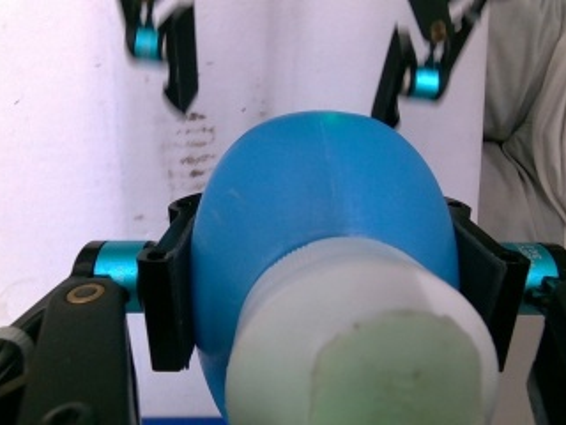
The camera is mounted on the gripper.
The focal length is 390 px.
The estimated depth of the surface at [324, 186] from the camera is 8.0 centimeters.
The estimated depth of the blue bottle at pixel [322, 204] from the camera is 7.8 centimeters.
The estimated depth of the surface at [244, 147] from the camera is 8.9 centimeters.
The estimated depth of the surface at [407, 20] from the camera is 30.6 centimeters.
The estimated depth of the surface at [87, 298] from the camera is 7.2 centimeters.
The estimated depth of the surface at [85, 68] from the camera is 30.2 centimeters.
